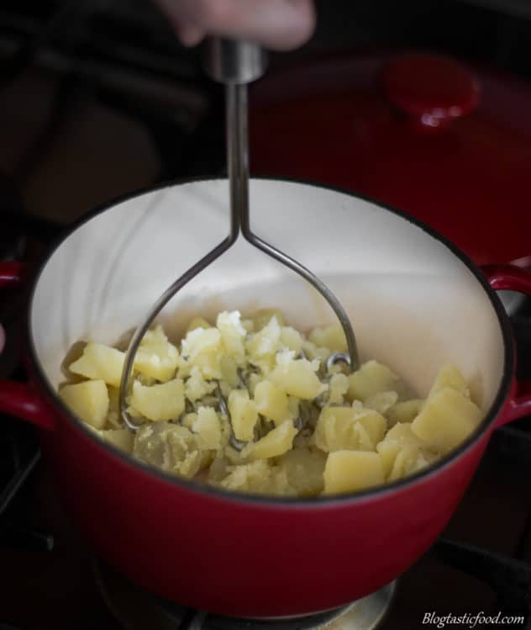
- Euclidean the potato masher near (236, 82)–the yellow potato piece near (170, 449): 7.1 in
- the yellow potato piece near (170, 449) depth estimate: 24.7 in
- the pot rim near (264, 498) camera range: 20.7 in
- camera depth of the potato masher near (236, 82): 21.9 in
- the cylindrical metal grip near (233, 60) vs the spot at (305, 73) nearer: The cylindrical metal grip near (233, 60)
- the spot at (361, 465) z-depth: 23.4 in
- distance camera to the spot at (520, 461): 28.7 in
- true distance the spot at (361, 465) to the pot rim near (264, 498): 3.2 in
